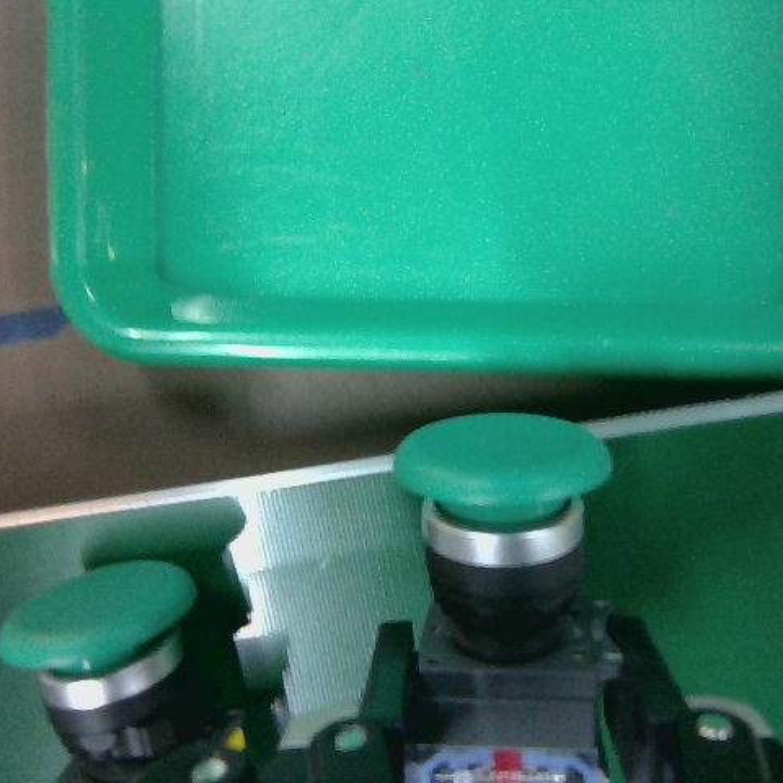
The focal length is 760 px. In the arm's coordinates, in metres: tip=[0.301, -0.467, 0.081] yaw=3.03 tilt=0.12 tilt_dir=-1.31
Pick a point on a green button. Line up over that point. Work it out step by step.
Green button: pixel (87, 627)
Going straight down, the gripper lands at: (507, 664)
Gap right in the picture ≈ -0.088 m
Gap up in the picture ≈ 0.010 m
Picture right, in the arm's axes = (cos(yaw), sin(yaw)) = (cos(3.03), sin(3.03)) = (-0.994, 0.111)
Picture up, in the arm's axes = (-sin(yaw), cos(yaw)) = (-0.111, -0.994)
Move = gap right * picture right + gap up * picture up = -0.088 * (-0.994, 0.111) + 0.010 * (-0.111, -0.994) = (0.086, -0.020) m
Goal = tip + move = (0.301, -0.467) + (0.086, -0.020) = (0.387, -0.487) m
Distance to move = sqrt(0.086^2 + (-0.020)^2) = 0.088 m
Lined up to begin with (within 0.02 m)? 0.088 >= 0.02, so no
